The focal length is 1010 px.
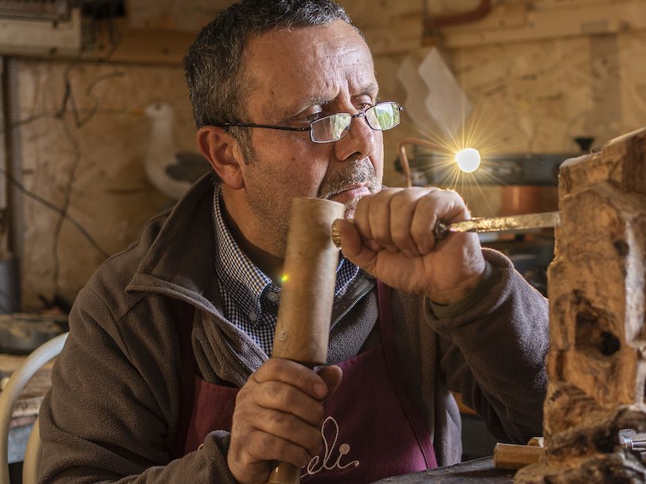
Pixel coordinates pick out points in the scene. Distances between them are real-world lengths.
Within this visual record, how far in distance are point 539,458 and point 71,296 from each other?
3.11m

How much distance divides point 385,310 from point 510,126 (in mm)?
1937

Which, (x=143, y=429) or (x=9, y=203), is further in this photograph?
(x=9, y=203)

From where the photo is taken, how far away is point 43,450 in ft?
5.78

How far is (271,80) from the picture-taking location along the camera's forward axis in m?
1.84

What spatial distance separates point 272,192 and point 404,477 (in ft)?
2.23

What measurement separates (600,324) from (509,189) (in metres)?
1.83

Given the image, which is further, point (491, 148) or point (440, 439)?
point (491, 148)

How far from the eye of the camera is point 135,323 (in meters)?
1.75

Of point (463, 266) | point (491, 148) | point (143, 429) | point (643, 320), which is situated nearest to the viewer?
point (643, 320)

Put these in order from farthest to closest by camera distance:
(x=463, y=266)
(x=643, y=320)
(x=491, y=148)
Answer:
1. (x=491, y=148)
2. (x=463, y=266)
3. (x=643, y=320)

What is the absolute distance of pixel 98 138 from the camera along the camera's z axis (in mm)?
4157

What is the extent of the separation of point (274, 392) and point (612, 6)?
8.03ft

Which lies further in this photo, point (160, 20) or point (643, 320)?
point (160, 20)

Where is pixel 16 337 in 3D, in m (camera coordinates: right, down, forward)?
(-0.94, 0.29, 3.15)

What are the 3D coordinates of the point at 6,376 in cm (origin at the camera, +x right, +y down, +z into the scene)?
(-81, 35, 266)

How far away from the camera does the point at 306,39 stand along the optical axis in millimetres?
1824

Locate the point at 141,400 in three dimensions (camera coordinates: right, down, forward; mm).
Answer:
(-303, 264, 1717)

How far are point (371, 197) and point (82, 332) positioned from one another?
0.66m

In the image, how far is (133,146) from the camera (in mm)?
4238

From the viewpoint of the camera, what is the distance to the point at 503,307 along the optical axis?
58.6 inches

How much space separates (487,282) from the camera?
4.83 ft

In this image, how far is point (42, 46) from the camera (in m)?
3.82
